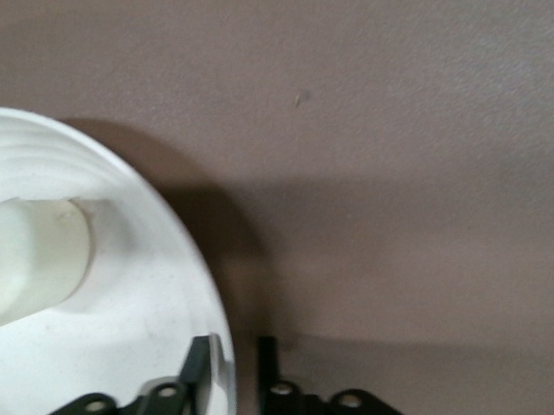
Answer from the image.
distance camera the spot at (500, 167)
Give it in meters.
About 0.135 meters
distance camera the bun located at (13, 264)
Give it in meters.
About 0.128 meters
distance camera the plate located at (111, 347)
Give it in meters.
About 0.168 meters
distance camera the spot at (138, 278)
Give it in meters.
About 0.159 meters
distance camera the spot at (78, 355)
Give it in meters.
About 0.173 meters
